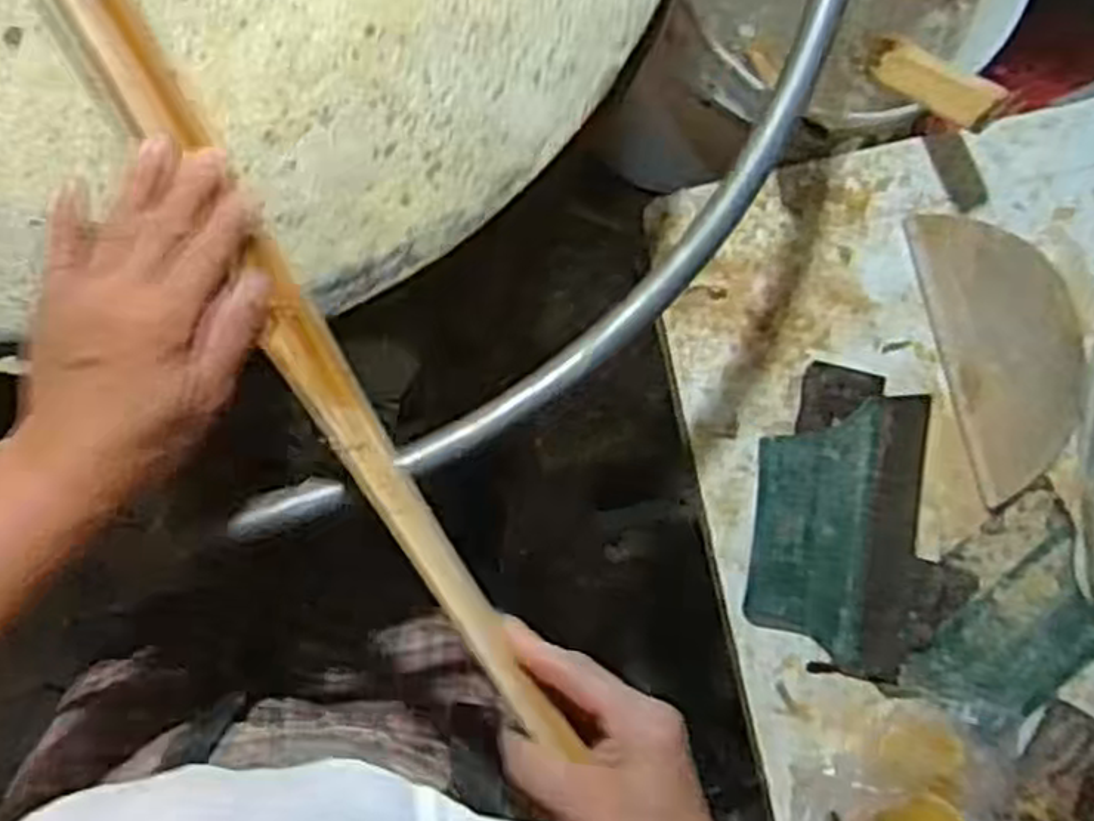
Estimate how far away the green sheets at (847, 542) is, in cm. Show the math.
Edge pixels: (857, 373), (829, 661)
Physical size: about 20.3 cm
Apparent size = sqrt((857 - 829)^2 + (661 - 373)^2) = 289 px
Focal length: about 1030 px
Depth = focal length * physical size / apparent size = 1030 * 20.3 / 289 = 72.3 cm
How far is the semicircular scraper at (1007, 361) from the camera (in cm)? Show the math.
Edge pixels: (925, 213), (1005, 505)
Physical size: about 21.8 cm
Apparent size = sqrt((1005 - 925)^2 + (505 - 213)^2) = 303 px
Depth = focal length * physical size / apparent size = 1030 * 21.8 / 303 = 74.1 cm
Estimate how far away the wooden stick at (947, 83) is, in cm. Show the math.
Edge pixels: (873, 57), (999, 116)
Physical size: about 9.6 cm
Apparent size = sqrt((999 - 873)^2 + (116 - 57)^2) = 139 px
Depth = focal length * physical size / apparent size = 1030 * 9.6 / 139 = 71.1 cm
